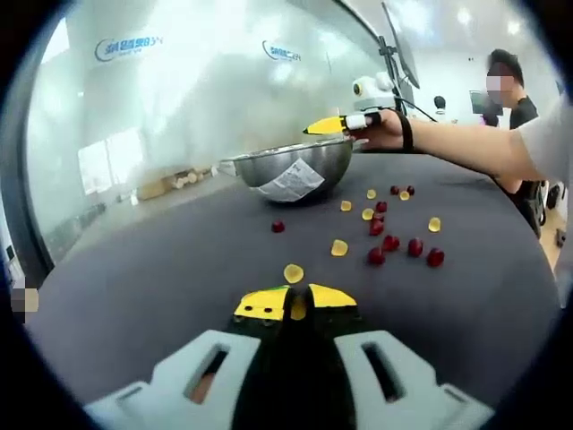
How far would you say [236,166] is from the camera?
27.7cm

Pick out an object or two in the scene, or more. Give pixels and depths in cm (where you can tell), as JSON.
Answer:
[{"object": "table", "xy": [134, 287]}, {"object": "yellow candy", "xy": [297, 307], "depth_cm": 11.3}]

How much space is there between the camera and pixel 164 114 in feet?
1.320

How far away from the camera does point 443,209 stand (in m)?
0.200

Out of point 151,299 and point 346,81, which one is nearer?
point 151,299

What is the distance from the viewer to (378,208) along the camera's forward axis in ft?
0.758

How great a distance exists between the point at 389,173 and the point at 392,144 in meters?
0.109

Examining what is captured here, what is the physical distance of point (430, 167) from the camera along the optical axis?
42.1 centimetres

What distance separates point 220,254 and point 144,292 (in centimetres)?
10.1

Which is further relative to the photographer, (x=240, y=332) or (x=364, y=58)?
(x=364, y=58)

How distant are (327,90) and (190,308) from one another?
1191 millimetres

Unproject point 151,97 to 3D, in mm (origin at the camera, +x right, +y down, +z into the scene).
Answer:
(-396, -312, 355)

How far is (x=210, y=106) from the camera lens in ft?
1.692

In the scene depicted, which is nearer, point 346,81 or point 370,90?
point 370,90

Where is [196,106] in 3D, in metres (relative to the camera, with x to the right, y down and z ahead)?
(-0.299, -0.317, 0.477)

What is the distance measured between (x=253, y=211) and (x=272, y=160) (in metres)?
0.118

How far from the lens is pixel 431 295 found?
0.095 meters

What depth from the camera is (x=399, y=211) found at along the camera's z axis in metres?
0.221
